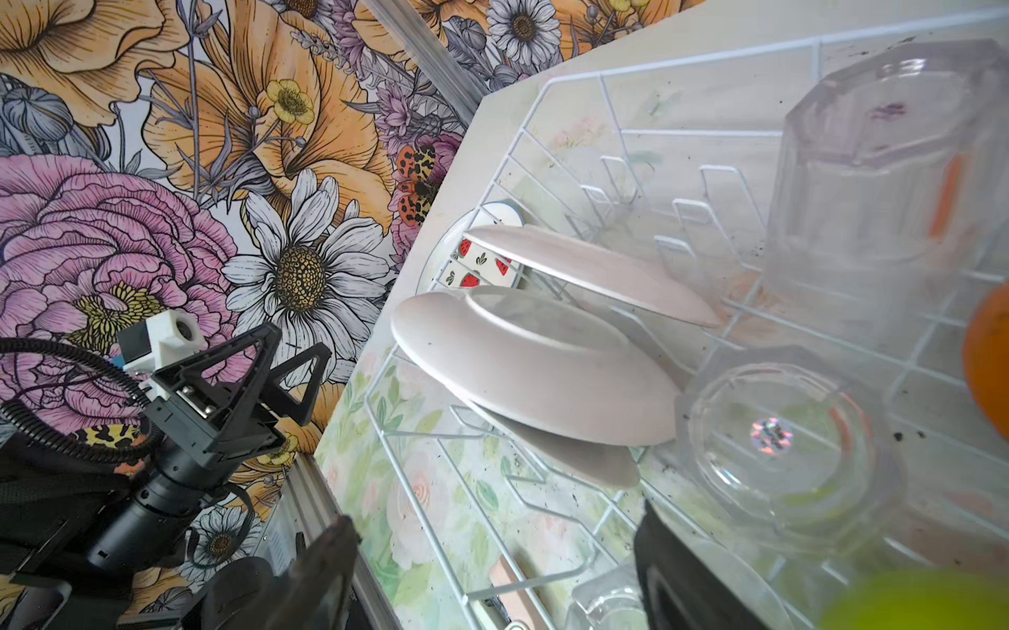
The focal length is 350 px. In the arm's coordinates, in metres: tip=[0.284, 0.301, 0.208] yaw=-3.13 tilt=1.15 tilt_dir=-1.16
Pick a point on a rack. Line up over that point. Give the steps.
Rack: at (611, 206)
Going straight down, the gripper lands at: (695, 546)
Gap right in the picture ≈ 0.000 m
Gap up in the picture ≈ 0.292 m
Picture right, in the arm's axes = (cos(yaw), sin(yaw)) = (cos(-3.13), sin(-3.13)) = (-1.000, -0.012)
Picture up, in the arm's axes = (-sin(yaw), cos(yaw)) = (0.012, -1.000)
Move = gap right × picture right + gap up × picture up = 0.000 × (-1.000, -0.012) + 0.292 × (0.012, -1.000) = (0.004, -0.292) m
New position = tip + move = (0.284, 0.301) + (0.004, -0.292) = (0.288, 0.009) m
Distance to move = √(0.004² + (-0.292)²) = 0.292 m
Lined up before the move (within 0.02 m)? 0.292 ≥ 0.02, so no
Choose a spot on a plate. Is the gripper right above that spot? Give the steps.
Plate: at (576, 261)
Going straight down, the gripper lands at: (695, 546)
Gap right in the picture ≈ 0.012 m (as if seen from straight overhead; perspective puts the point's pixel left of the landing spot)
Gap up in the picture ≈ 0.119 m
Picture right, in the arm's axes = (cos(yaw), sin(yaw)) = (cos(-3.13), sin(-3.13)) = (-1.000, -0.012)
Picture up, in the arm's axes = (-sin(yaw), cos(yaw)) = (0.012, -1.000)
Move = gap right × picture right + gap up × picture up = 0.012 × (-1.000, -0.012) + 0.119 × (0.012, -1.000) = (-0.011, -0.119) m
New position = tip + move = (0.284, 0.301) + (-0.011, -0.119) = (0.273, 0.182) m
Distance to move = √((-0.011)² + (-0.119)²) = 0.120 m
Lined up (within 0.02 m)? 0.120 ≥ 0.02, so no
